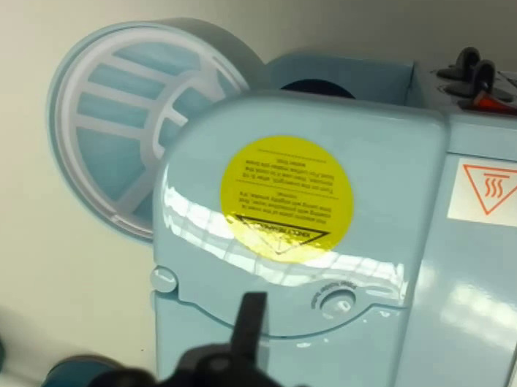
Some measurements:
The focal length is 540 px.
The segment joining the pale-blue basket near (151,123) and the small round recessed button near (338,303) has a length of 15 centimetres.
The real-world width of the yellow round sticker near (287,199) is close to 6 centimetres.
